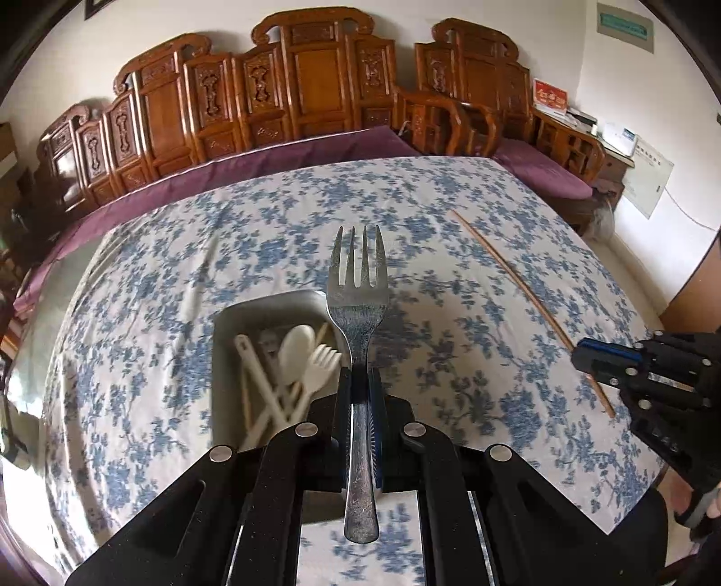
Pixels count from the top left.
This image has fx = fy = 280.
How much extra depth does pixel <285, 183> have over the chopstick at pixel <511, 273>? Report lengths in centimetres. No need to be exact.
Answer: 17 centimeters
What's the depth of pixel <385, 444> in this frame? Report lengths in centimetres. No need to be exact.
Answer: 8 centimeters
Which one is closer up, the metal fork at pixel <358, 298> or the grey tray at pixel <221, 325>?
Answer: the metal fork
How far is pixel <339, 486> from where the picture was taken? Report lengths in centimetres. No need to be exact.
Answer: 7 centimeters
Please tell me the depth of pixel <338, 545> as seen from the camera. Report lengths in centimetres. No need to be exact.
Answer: 17 centimeters
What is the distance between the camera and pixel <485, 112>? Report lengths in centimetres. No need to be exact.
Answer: 64 centimeters
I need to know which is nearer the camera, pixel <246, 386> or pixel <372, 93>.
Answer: pixel <246, 386>
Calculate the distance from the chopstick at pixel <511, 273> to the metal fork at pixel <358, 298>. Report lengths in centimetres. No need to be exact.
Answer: 31 centimeters
